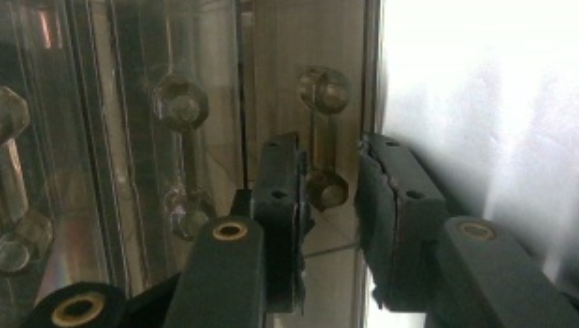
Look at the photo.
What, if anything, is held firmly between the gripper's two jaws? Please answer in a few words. Nothing; the jaws are open.
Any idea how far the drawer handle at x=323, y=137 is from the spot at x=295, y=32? 2.4cm.
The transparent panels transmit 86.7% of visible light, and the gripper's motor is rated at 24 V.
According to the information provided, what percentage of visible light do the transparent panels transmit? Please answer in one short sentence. The transparent panels transmit 86.7% of visible light.
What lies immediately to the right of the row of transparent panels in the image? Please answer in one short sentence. A pale, whitish-silver surface lies immediately to the right of the transparent panels.
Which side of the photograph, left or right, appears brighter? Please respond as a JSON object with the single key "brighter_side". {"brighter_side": "right"}
